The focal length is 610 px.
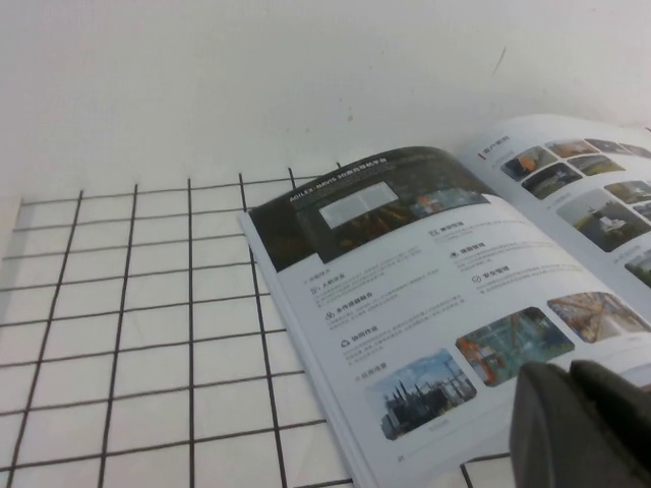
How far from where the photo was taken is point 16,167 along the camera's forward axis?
548mm

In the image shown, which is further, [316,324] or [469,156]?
[469,156]

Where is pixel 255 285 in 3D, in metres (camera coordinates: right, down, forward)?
(-0.050, 0.025, 0.459)

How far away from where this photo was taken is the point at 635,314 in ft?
1.240

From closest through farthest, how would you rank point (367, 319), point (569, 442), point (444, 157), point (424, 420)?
1. point (569, 442)
2. point (424, 420)
3. point (367, 319)
4. point (444, 157)

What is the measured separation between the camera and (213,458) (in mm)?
343

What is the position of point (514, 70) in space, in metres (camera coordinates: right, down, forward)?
(0.183, -0.173, 0.590)

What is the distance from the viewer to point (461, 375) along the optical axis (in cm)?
35.2

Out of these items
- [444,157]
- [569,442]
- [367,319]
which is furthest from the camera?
[444,157]

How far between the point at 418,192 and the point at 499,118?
7.21 inches

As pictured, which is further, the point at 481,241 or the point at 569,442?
the point at 481,241

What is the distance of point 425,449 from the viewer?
0.328 metres

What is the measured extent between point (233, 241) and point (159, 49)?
17.1 cm

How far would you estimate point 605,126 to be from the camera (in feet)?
2.018

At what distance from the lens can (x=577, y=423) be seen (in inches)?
3.42

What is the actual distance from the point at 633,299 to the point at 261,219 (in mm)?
286

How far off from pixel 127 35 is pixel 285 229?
0.202 meters

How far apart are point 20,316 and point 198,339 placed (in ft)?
0.435

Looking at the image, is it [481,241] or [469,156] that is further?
[469,156]

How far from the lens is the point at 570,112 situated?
632mm

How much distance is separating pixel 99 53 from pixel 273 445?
1.142 feet

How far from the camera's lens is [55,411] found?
372 millimetres

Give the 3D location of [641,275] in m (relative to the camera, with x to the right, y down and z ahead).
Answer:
(0.210, 0.016, 0.407)
